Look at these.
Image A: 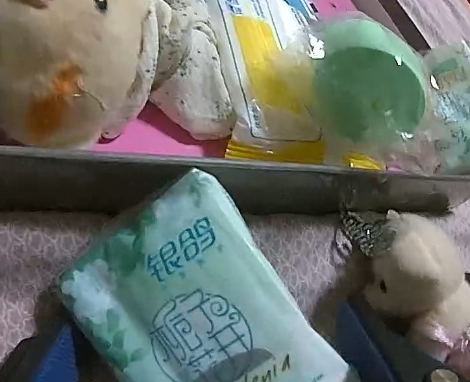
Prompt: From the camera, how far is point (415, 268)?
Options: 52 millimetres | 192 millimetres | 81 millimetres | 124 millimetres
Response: 124 millimetres

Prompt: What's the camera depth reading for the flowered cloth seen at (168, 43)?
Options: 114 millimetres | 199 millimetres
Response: 114 millimetres

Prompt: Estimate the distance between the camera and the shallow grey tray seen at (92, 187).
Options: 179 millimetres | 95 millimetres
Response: 95 millimetres

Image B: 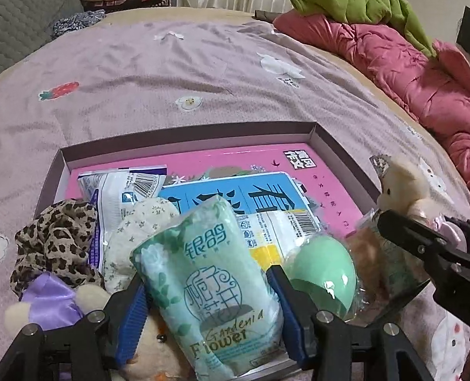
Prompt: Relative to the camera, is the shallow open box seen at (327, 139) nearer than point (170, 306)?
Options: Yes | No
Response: No

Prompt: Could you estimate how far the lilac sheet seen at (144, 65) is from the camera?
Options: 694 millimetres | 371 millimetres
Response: 371 millimetres

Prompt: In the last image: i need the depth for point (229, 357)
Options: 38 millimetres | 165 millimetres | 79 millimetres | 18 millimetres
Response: 79 millimetres

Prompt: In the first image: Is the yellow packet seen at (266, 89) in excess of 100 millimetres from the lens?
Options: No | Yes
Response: Yes

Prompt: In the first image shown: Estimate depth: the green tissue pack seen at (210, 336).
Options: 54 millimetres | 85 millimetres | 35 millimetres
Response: 85 millimetres

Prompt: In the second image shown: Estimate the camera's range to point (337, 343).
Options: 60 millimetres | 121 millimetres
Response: 60 millimetres

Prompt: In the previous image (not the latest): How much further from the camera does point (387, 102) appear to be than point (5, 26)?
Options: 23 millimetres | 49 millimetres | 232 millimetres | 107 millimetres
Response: 49 millimetres

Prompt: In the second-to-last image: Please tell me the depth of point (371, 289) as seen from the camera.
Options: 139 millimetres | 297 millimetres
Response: 139 millimetres

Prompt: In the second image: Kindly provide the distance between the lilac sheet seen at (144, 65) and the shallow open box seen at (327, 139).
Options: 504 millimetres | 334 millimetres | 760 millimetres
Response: 334 millimetres

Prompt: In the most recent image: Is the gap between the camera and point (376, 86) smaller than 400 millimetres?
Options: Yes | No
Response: No

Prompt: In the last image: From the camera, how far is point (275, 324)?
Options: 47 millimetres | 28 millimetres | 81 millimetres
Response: 81 millimetres

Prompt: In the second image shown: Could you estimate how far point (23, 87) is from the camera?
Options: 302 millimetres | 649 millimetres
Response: 302 millimetres

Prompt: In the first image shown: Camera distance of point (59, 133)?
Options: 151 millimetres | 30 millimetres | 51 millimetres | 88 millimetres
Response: 88 millimetres

